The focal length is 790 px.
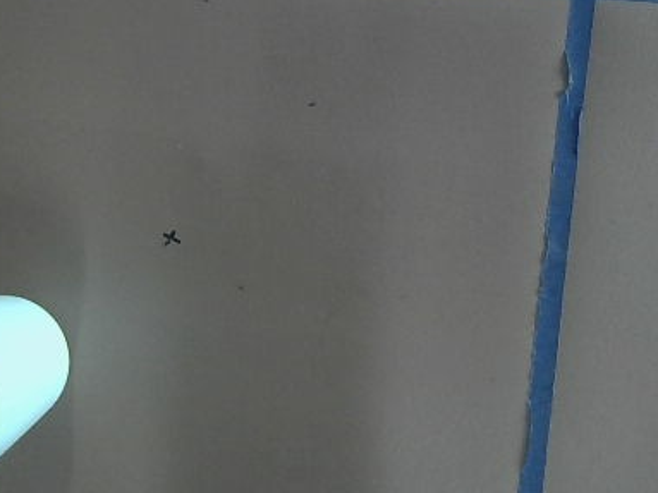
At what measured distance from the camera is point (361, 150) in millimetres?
335

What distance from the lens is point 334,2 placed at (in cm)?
33.2

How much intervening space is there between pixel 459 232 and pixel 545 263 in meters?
0.04

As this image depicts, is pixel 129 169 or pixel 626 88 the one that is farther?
pixel 129 169

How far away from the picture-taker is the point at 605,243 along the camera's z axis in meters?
0.33

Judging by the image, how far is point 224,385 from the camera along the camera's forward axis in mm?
349

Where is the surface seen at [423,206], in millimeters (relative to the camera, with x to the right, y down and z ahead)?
(40, -17, 334)

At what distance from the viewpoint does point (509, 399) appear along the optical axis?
1.097 feet

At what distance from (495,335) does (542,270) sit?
0.03 metres

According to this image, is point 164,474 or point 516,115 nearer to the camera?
point 516,115

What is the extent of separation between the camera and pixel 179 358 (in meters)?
0.35

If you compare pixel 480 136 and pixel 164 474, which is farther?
pixel 164 474

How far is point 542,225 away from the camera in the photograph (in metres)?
0.33

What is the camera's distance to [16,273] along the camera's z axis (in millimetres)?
357

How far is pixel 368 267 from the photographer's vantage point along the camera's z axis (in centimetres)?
33.8

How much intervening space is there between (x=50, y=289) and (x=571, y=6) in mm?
254

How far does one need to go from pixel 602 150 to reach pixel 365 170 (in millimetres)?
99

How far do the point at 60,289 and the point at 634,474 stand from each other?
257mm

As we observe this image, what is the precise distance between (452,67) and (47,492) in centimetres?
25.6

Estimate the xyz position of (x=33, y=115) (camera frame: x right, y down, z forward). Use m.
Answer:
(-0.130, -0.058, 0.352)

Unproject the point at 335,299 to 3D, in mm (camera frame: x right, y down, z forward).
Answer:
(3, 23, 341)
